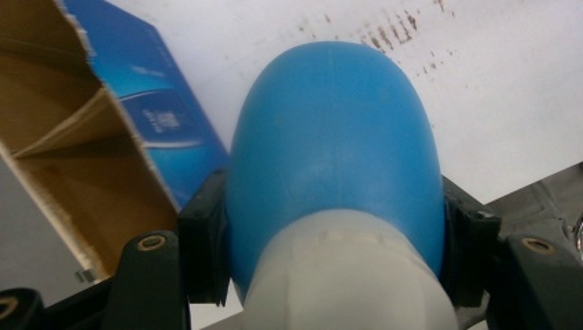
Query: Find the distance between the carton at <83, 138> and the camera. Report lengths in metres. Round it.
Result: 0.28m
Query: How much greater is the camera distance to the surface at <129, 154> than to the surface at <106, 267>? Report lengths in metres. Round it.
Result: 0.10m
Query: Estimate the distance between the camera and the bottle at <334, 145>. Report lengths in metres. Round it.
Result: 0.07m
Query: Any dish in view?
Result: no
